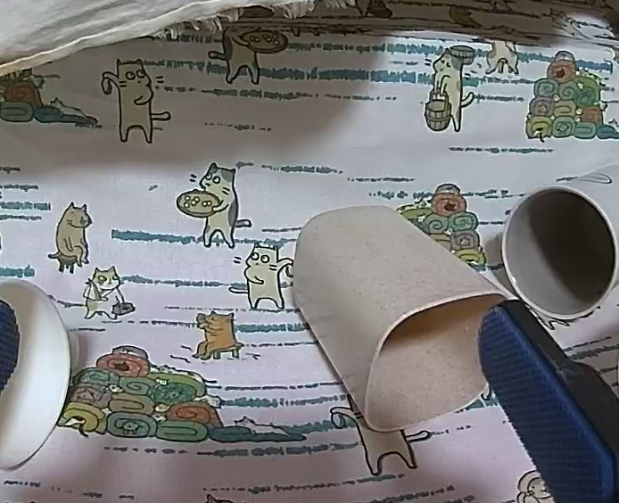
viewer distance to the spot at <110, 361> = 0.26 meters
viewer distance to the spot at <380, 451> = 0.22 meters
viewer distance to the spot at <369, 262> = 0.24 meters
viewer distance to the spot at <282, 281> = 0.34 meters
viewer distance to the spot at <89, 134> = 0.30 meters
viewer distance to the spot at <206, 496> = 0.20 meters
